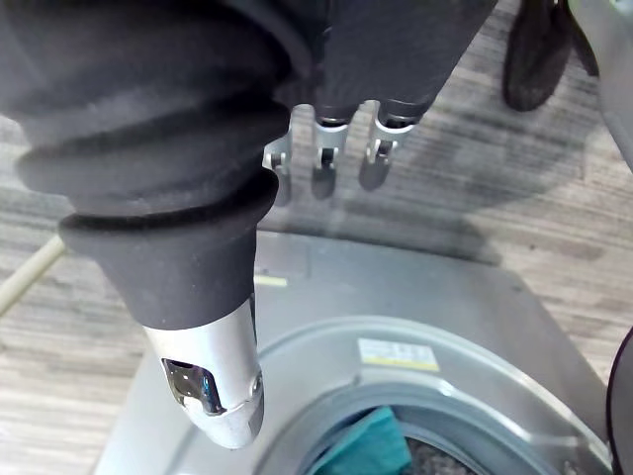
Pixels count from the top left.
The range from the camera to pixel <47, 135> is five centimetres.
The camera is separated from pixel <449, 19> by seven centimetres.
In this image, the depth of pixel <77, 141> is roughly five centimetres.
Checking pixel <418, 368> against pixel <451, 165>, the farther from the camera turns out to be pixel <451, 165>.
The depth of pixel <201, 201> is six centimetres.
